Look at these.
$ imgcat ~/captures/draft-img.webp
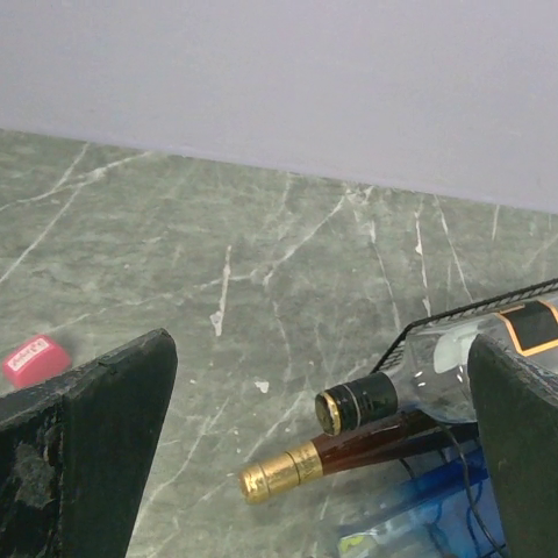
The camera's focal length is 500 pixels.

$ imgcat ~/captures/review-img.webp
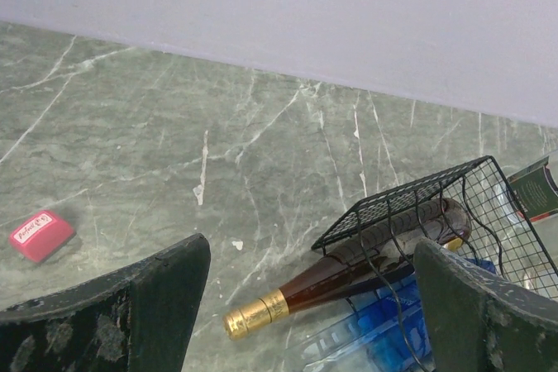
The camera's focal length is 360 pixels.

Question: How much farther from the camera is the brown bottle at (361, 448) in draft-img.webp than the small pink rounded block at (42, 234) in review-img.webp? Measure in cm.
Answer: 9.1 centimeters.

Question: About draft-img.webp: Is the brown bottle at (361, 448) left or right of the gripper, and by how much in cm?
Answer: Right 2.2 centimeters.

